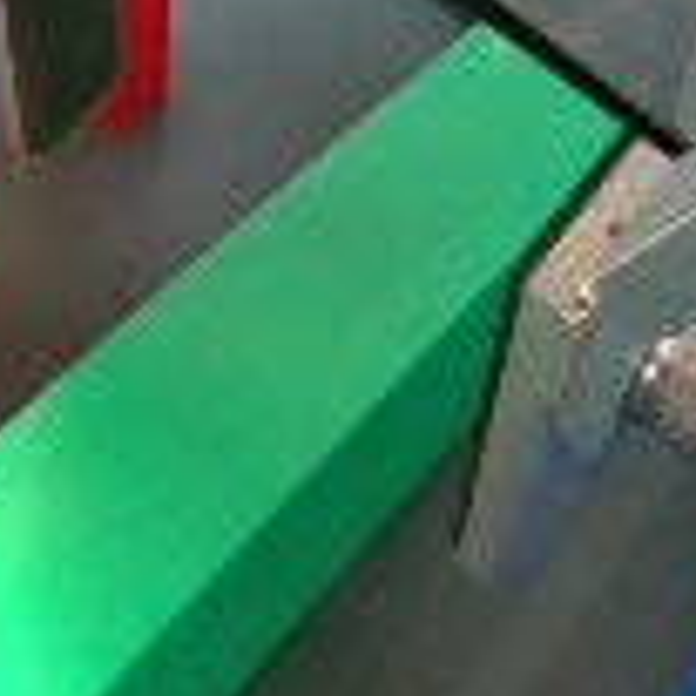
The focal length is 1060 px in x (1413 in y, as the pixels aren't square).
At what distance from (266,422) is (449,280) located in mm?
43

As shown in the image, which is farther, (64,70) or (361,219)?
(361,219)

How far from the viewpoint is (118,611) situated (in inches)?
5.67

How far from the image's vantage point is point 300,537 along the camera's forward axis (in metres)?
0.172

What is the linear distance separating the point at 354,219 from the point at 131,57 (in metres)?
0.083

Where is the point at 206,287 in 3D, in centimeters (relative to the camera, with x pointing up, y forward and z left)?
(0.8, 18.1, 2.4)

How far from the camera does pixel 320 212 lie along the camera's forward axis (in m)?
0.196

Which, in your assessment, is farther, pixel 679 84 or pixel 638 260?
pixel 679 84

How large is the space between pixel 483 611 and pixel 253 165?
0.103m

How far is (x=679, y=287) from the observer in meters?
0.110

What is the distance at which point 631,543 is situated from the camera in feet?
0.707

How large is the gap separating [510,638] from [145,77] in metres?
0.134

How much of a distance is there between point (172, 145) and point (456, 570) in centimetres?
10.7

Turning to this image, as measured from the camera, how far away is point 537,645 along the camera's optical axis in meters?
0.198

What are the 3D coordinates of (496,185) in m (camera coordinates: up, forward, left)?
(0.022, 0.208, -0.027)

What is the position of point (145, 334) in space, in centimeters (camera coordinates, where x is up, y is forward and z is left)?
(0.2, 17.3, 3.4)

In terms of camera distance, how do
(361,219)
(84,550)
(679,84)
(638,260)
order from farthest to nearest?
(679,84), (361,219), (84,550), (638,260)

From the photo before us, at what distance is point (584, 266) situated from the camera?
0.390ft

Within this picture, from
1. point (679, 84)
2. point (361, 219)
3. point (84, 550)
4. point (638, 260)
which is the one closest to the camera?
point (638, 260)

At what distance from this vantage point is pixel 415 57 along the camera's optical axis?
0.954ft

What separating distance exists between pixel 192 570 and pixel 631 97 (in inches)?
6.81

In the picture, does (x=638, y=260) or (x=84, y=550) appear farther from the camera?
(x=84, y=550)

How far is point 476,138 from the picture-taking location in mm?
214
